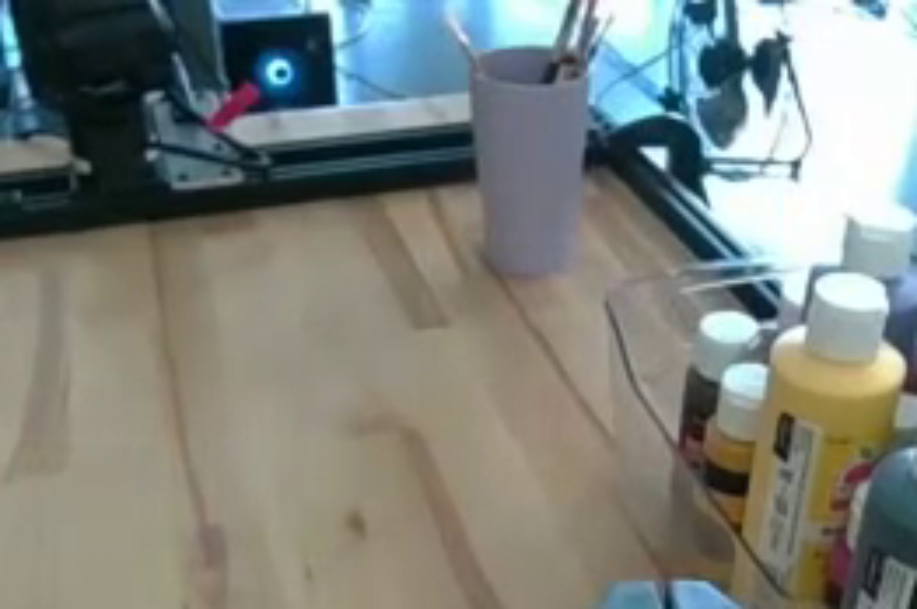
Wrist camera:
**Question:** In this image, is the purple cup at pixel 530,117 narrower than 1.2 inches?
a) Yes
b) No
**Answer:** b

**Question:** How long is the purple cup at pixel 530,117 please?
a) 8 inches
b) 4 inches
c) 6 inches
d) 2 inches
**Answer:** c

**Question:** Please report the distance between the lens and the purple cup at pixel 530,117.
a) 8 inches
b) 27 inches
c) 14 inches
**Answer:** b

